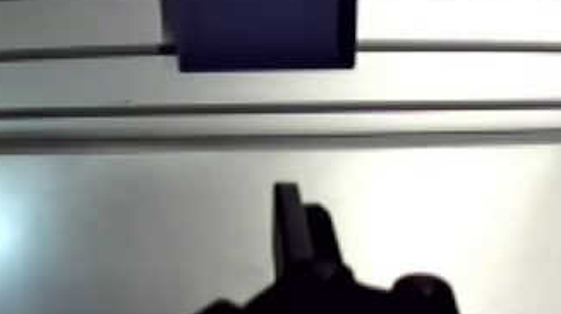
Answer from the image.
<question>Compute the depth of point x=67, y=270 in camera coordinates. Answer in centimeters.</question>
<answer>Around 56.2 centimeters</answer>
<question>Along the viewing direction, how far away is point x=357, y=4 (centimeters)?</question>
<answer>Around 44.1 centimeters</answer>
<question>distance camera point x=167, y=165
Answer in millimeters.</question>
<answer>Around 516 millimeters</answer>
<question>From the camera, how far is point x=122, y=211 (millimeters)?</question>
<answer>Around 535 millimeters</answer>
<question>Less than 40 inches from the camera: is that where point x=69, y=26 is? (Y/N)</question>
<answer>Y</answer>
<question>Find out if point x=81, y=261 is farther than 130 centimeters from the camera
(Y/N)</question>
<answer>N</answer>
